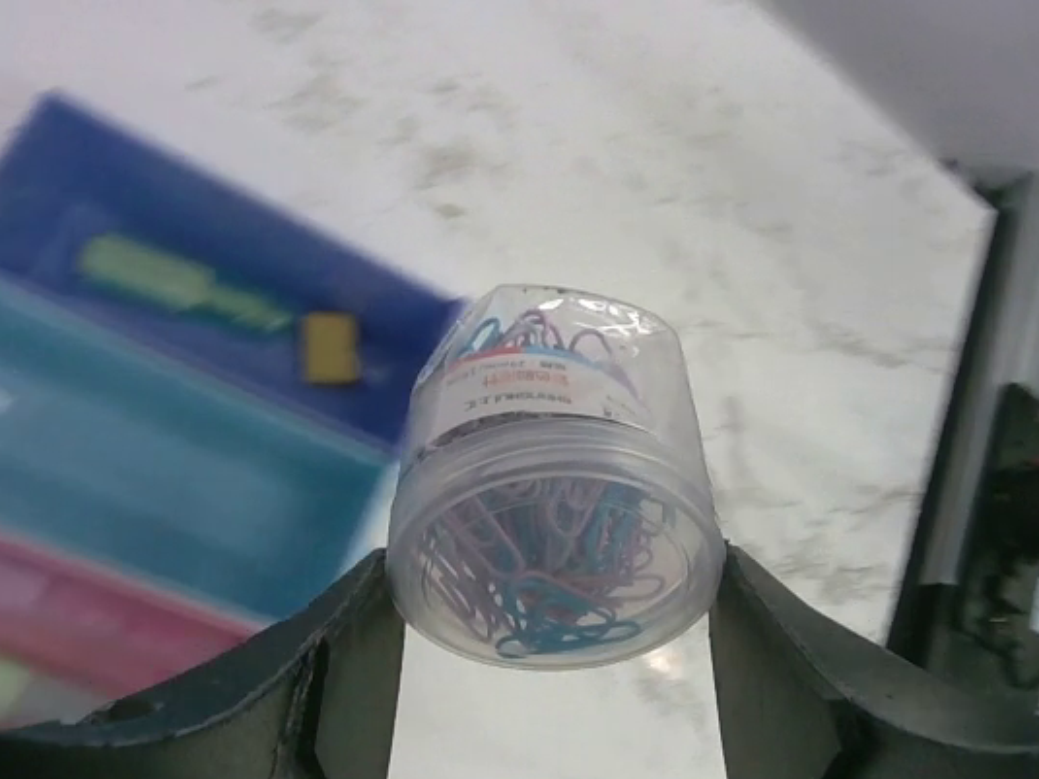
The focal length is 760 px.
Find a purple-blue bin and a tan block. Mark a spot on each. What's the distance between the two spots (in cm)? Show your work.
Purple-blue bin: at (55, 166), depth ≈ 28.8 cm
Tan block: at (329, 346), depth ≈ 34.7 cm
Offset in the image plane ≈ 10.6 cm
Depth offset = 34.7 − 28.8 = 5.9 cm
Total distance = √(offset in the image plane² + depth offset²) = √(10.6² + 5.9²) = 12.1 cm
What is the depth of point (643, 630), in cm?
13.8
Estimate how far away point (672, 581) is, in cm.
13.3
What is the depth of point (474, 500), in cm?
12.1
